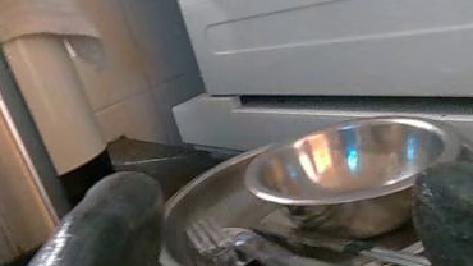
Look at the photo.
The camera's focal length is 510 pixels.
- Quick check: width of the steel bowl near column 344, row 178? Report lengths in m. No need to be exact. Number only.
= 0.10
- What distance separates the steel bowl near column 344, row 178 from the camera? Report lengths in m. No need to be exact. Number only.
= 0.32
